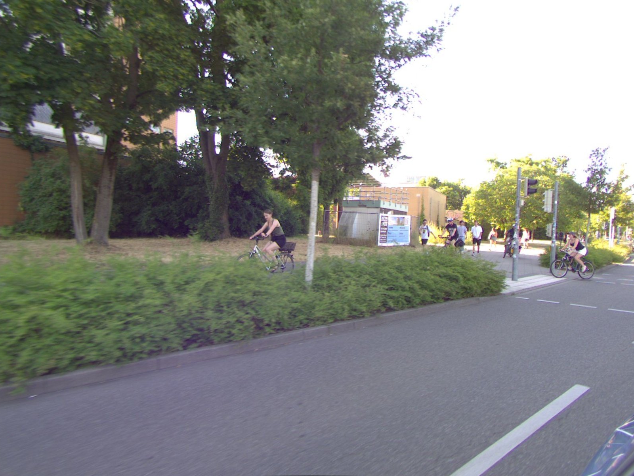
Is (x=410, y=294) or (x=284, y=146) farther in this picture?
(x=410, y=294)

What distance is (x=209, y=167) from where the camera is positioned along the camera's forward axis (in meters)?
18.5

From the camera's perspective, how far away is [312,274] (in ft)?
22.4

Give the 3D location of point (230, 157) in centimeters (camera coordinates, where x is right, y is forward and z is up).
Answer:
(-298, 1342, 265)

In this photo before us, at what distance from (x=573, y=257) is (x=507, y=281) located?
4.30 m

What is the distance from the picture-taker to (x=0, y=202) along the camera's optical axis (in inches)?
731

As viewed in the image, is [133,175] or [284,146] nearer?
[284,146]

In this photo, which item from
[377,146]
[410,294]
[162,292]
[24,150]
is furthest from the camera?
[24,150]

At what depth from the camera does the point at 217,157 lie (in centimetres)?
1787

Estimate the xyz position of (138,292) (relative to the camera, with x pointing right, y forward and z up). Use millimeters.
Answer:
(-2038, 4476, -602)

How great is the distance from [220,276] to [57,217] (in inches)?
708

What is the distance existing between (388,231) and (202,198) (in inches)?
420

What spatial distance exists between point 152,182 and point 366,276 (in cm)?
1761

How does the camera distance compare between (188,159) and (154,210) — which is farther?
(188,159)

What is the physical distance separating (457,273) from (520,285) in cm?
392

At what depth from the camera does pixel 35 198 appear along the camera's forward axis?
61.1 feet

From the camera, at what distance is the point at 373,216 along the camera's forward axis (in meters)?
23.4

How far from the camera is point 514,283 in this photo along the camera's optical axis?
11.4m

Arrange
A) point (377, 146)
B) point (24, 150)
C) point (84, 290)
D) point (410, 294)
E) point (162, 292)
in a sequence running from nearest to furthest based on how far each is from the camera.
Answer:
point (84, 290)
point (162, 292)
point (377, 146)
point (410, 294)
point (24, 150)

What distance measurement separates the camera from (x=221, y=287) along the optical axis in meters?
5.13

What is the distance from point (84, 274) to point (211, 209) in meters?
14.0

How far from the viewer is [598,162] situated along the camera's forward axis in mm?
18912

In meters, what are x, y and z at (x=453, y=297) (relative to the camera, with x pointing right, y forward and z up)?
(2.93, 8.46, -1.23)
